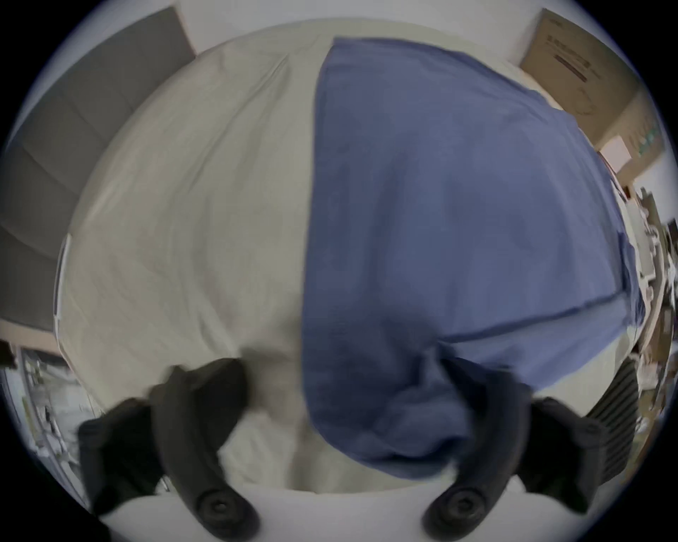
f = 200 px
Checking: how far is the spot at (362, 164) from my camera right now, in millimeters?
Looks like 163mm.
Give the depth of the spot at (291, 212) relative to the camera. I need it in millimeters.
Its depth is about 117mm.
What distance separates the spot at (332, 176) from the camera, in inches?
Around 6.4in.
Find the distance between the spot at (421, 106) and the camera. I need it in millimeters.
Somewhere near 165mm.
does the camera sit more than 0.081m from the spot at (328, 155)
yes
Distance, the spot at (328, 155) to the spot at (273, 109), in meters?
They're about 0.067m apart.
